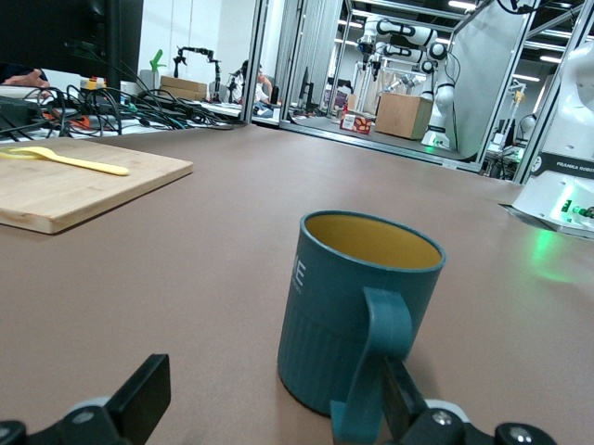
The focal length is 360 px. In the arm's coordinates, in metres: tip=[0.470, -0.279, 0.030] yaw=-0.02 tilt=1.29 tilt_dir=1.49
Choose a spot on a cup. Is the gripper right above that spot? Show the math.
Cup: pixel (366, 271)
Where the gripper would land: (264, 428)
Gap right in the image ≈ 0.032 m
Gap up in the image ≈ 0.011 m
Image right, in the arm's axes = (cos(yaw), sin(yaw)) = (cos(-0.02), sin(-0.02)) = (1.000, -0.020)
Image up, in the arm's axes = (-sin(yaw), cos(yaw)) = (0.020, 1.000)
Move = gap right × image right + gap up × image up = 0.032 × (1.000, -0.020) + 0.011 × (0.020, 1.000) = (0.032, 0.010) m
Goal = tip + move = (0.470, -0.279) + (0.032, 0.010) = (0.502, -0.269) m
Distance to move = √(0.032² + 0.010²) = 0.034 m
Lined up (within 0.02 m)? 0.034 ≥ 0.02, so no
